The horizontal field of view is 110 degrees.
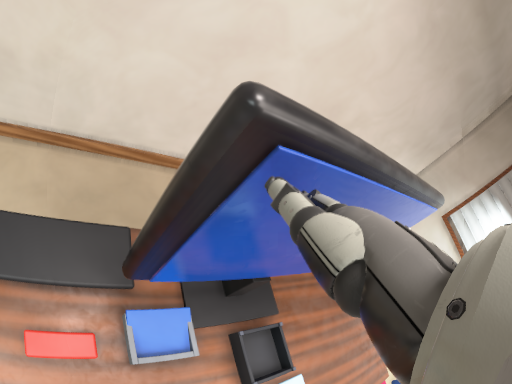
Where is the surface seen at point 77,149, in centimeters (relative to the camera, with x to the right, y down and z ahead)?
(-106.8, -25.4, 133.3)

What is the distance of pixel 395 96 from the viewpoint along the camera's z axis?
66.87 inches

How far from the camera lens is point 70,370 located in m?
0.31

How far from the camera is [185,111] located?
1.40m

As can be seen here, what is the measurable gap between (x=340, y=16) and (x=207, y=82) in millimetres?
773

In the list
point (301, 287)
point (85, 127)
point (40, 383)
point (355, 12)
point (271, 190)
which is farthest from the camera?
point (85, 127)

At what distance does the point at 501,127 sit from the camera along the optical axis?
2.11m

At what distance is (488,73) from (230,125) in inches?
110.93

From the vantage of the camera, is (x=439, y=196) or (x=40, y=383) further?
(x=439, y=196)

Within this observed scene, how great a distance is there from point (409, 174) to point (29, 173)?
5.264ft

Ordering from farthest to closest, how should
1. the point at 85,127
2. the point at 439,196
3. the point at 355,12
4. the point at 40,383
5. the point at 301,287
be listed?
the point at 85,127, the point at 355,12, the point at 301,287, the point at 439,196, the point at 40,383

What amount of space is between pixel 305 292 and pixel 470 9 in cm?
201.7

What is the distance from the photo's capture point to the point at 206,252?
1.042ft

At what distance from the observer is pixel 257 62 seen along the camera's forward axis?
1.25 metres

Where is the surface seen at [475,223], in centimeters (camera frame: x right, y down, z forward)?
(247.9, 35.6, 227.7)

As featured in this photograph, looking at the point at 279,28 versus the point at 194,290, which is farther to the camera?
the point at 279,28

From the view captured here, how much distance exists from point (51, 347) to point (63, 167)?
1.24 m

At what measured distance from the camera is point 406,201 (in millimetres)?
368

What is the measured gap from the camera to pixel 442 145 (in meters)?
2.54

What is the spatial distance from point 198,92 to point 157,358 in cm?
124.6

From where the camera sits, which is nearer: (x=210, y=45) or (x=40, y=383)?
(x=40, y=383)

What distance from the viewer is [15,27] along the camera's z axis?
650mm

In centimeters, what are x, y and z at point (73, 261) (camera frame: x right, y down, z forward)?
(-34.7, 13.2, 41.2)
